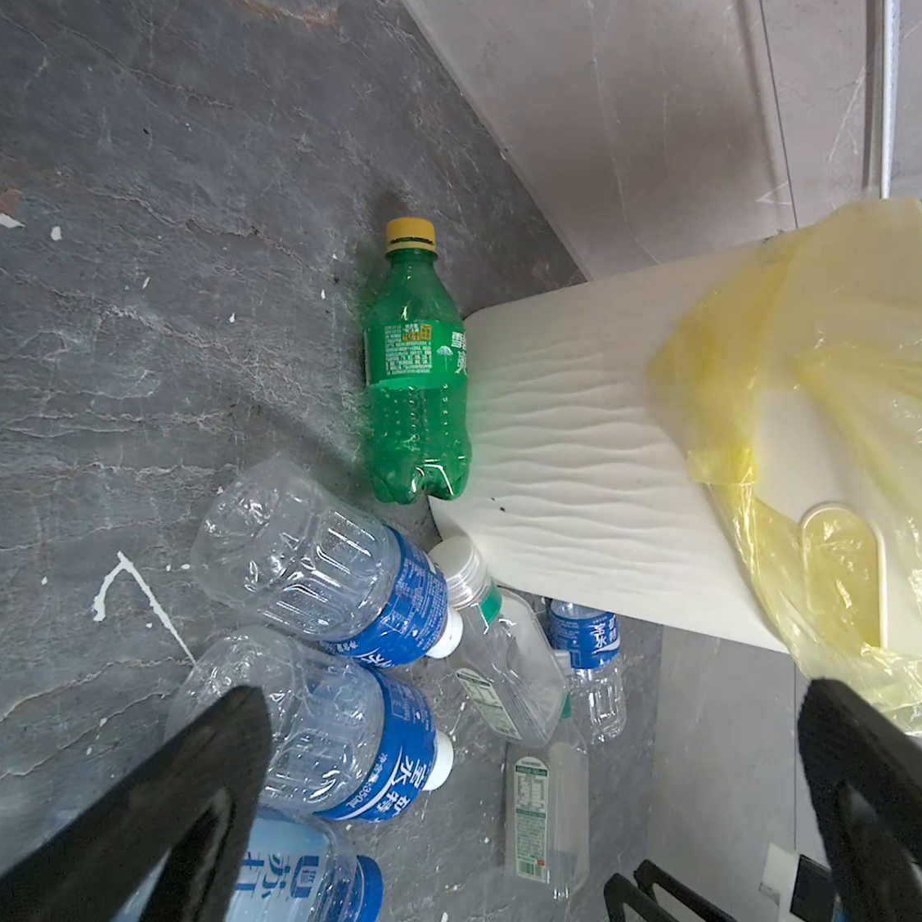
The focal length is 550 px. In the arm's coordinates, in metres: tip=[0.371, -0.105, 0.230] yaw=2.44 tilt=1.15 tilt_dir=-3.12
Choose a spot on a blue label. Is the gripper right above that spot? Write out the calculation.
Blue label: pixel (399, 637)
Going straight down, the gripper lands at: (25, 612)
Gap right in the image ≈ 0.134 m
Gap up in the image ≈ -0.025 m
Image right, in the arm's axes = (cos(yaw), sin(yaw)) = (cos(2.44), sin(2.44)) = (-0.764, 0.645)
Image up, in the arm's axes = (-sin(yaw), cos(yaw)) = (-0.645, -0.764)
Move = gap right × image right + gap up × image up = 0.134 × (-0.764, 0.645) + (-0.025) × (-0.645, -0.764) = (-0.086, 0.106) m
Target = tip + move = (0.371, -0.105) + (-0.086, 0.106) = (0.285, 0.001) m
Length of the move = √((-0.086)² + 0.106²) = 0.136 m
Lined up (within 0.02 m)? 0.136 ≥ 0.02, so no
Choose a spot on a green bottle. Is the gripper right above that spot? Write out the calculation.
Green bottle: pixel (416, 340)
Going straight down, the gripper lands at: (25, 612)
Gap right in the image ≈ 0.140 m
Gap up in the image ≈ 0.125 m
Image right, in the arm's axes = (cos(yaw), sin(yaw)) = (cos(2.44), sin(2.44)) = (-0.764, 0.645)
Image up, in the arm's axes = (-sin(yaw), cos(yaw)) = (-0.645, -0.764)
Move = gap right × image right + gap up × image up = 0.140 × (-0.764, 0.645) + 0.125 × (-0.645, -0.764) = (-0.188, -0.005) m
Target = tip + move = (0.371, -0.105) + (-0.188, -0.005) = (0.183, -0.110) m
Length of the move = √((-0.188)² + (-0.005)²) = 0.188 m
Lined up (within 0.02 m)? 0.188 ≥ 0.02, so no
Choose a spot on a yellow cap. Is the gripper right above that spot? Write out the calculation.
Yellow cap: pixel (410, 231)
Going straight down, the gripper lands at: (25, 612)
Gap right in the image ≈ 0.142 m
Gap up in the image ≈ 0.191 m
Image right, in the arm's axes = (cos(yaw), sin(yaw)) = (cos(2.44), sin(2.44)) = (-0.764, 0.645)
Image up, in the arm's axes = (-sin(yaw), cos(yaw)) = (-0.645, -0.764)
Move = gap right × image right + gap up × image up = 0.142 × (-0.764, 0.645) + 0.191 × (-0.645, -0.764) = (-0.232, -0.054) m
Target = tip + move = (0.371, -0.105) + (-0.232, -0.054) = (0.139, -0.159) m
Length of the move = √((-0.232)² + (-0.054)²) = 0.238 m
Lined up (within 0.02 m)? 0.238 ≥ 0.02, so no
